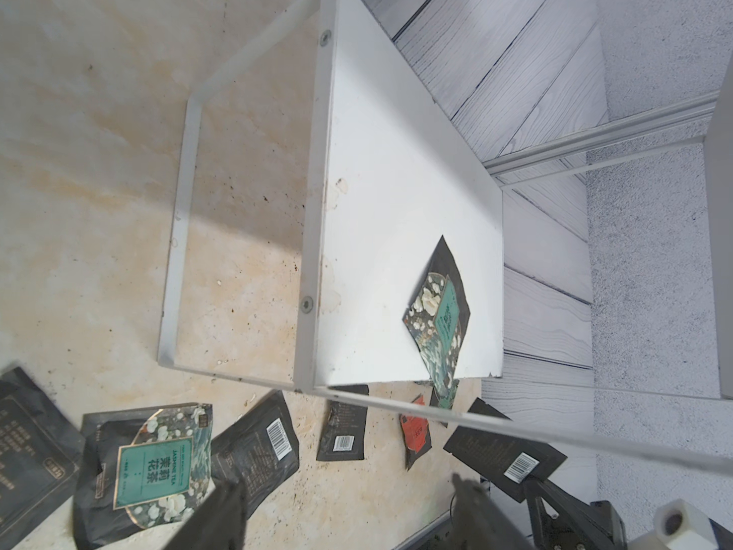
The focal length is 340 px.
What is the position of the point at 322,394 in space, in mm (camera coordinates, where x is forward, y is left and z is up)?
(140, 19, -48)

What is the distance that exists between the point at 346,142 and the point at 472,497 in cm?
15.4

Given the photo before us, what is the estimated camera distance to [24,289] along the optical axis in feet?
0.597

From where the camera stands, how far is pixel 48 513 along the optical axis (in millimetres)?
177

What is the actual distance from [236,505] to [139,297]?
20.8cm

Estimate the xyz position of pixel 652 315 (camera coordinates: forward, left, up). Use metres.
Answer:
(0.705, -0.549, -0.075)

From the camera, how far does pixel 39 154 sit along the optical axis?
19.4cm

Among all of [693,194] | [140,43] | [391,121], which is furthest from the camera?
[693,194]

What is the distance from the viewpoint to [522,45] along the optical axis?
61.0 cm

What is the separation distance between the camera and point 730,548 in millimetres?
255

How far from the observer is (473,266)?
0.309 m

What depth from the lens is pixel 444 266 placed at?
259 mm

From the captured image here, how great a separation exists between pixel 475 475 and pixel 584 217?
1.909 ft

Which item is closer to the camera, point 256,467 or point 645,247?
point 256,467

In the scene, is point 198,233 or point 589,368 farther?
point 589,368

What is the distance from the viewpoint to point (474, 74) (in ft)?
2.171

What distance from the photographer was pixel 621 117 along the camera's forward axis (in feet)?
2.483

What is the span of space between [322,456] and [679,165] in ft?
2.758

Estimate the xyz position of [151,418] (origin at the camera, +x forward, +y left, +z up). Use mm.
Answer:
(229, 158, -98)

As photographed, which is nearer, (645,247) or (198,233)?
(198,233)

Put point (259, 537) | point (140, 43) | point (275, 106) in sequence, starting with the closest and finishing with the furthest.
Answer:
point (140, 43)
point (259, 537)
point (275, 106)

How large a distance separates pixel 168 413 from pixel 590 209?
88.3cm

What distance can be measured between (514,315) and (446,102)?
0.473 metres
